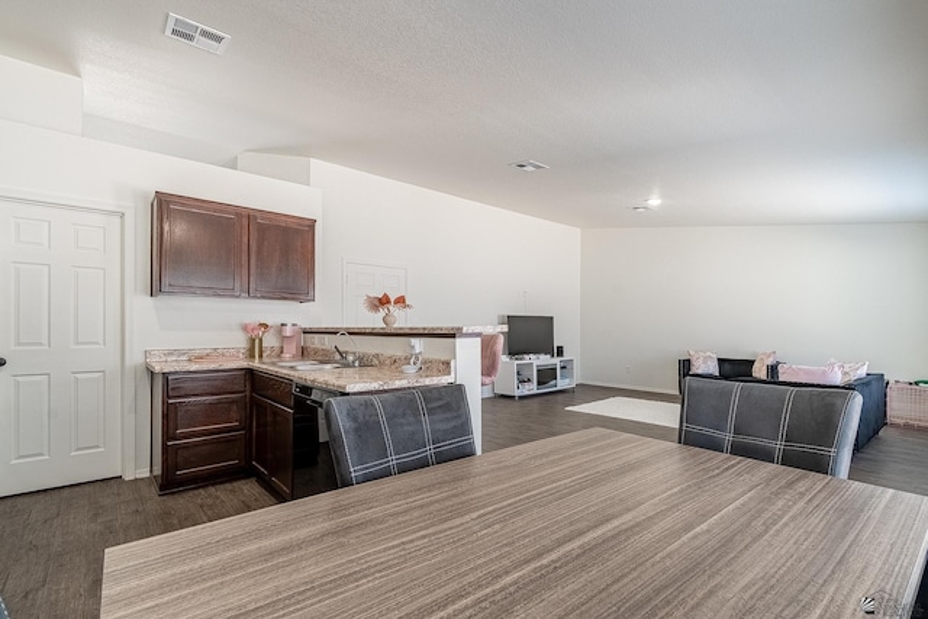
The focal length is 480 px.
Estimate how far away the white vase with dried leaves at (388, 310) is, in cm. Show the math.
Opposite edges: (366, 295), (395, 325)
Real size ≈ 28.6 cm
Apparent size = √((395 - 366)² + (325 - 295)²) = 42 px
Distance from the camera = focal length × real size / apparent size = 480 × 28.6 / 42 = 326.9 cm
